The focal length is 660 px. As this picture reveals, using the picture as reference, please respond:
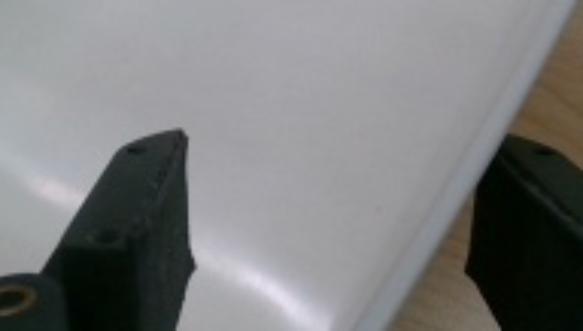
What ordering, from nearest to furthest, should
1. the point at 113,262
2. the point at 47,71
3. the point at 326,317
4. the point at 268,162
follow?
the point at 113,262, the point at 326,317, the point at 268,162, the point at 47,71

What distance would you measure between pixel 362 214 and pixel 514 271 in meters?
0.09

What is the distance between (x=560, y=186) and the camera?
85 millimetres

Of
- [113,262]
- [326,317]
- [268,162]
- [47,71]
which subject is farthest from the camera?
[47,71]

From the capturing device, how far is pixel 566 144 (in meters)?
0.18

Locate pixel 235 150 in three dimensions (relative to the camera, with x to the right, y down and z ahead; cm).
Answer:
(-1.6, -0.4, 19.1)

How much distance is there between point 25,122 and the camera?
20.1 cm

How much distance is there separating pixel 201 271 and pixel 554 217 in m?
0.11

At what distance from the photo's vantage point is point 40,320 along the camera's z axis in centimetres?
6.7

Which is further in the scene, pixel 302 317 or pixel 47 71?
pixel 47 71

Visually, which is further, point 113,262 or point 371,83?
point 371,83

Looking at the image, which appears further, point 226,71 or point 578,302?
point 226,71

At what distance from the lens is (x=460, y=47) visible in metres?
0.21

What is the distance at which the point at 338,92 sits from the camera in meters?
0.20

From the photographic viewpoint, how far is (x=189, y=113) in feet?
0.65

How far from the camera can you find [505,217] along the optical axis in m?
0.09

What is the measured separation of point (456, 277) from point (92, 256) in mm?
113

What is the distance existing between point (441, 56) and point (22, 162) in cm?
13.1

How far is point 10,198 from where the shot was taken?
0.19m

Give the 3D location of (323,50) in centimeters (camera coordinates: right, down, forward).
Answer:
(1.0, -3.7, 21.0)

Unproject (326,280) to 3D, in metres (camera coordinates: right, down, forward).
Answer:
(0.009, 0.029, 0.169)

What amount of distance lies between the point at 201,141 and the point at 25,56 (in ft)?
0.23

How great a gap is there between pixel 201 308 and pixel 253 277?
0.60 inches
